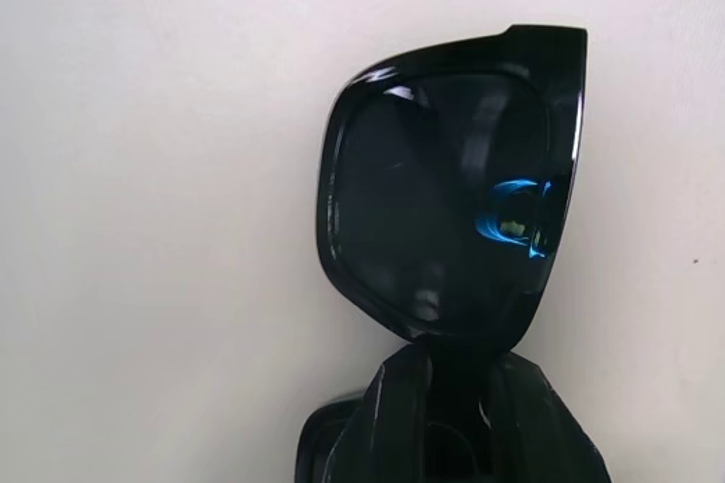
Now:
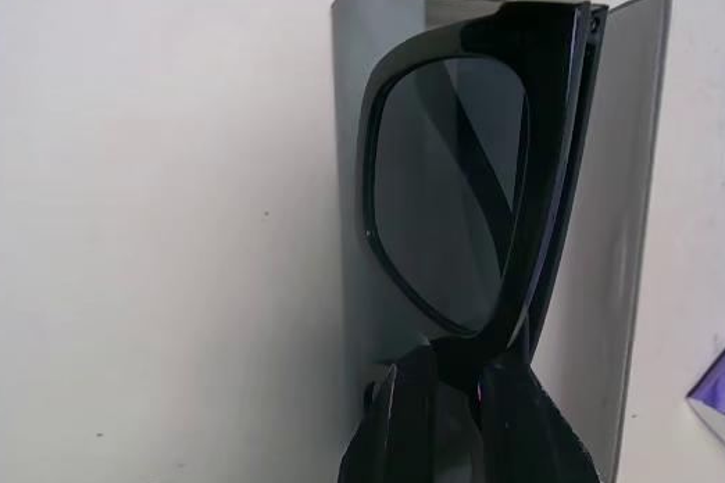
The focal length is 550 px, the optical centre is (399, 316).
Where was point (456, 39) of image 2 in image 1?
on the gripper
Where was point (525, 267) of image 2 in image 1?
on the gripper
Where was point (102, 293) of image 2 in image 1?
hidden
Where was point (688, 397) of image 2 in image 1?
out of view
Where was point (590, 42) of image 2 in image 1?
on the gripper
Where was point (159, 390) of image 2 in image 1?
hidden
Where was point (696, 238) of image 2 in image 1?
out of view
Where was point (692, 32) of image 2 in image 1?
out of view
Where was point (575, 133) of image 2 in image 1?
on the gripper
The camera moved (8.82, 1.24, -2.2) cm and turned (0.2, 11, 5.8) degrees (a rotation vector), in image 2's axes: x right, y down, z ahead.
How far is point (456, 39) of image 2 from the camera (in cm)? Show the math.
Match in image 1: it moves with the camera, so can't triangulate
Estimated depth ~ 9.9 cm
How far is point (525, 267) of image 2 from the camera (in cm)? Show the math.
Match in image 1: it moves with the camera, so can't triangulate
Estimated depth ~ 10.2 cm
